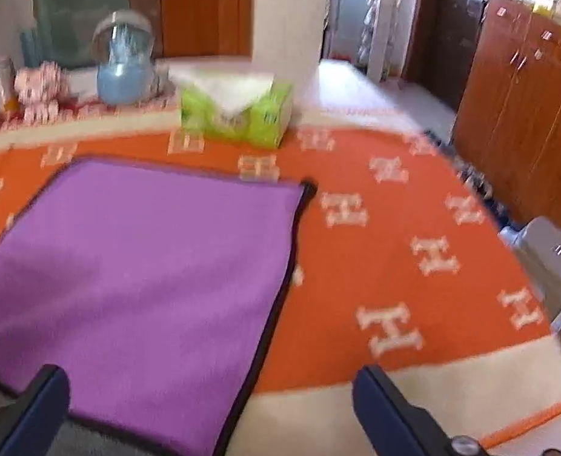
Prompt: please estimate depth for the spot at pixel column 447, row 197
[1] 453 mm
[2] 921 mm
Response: 1

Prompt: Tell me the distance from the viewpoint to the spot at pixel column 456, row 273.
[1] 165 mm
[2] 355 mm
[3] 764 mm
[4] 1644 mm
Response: 2

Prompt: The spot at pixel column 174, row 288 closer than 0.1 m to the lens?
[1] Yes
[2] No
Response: 2

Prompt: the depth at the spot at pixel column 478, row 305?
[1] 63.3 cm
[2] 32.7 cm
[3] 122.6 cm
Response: 2

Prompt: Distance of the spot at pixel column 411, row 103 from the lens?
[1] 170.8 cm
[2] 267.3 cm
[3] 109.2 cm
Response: 2

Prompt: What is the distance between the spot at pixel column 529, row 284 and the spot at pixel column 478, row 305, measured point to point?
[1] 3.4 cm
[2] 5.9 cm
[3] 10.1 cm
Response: 3

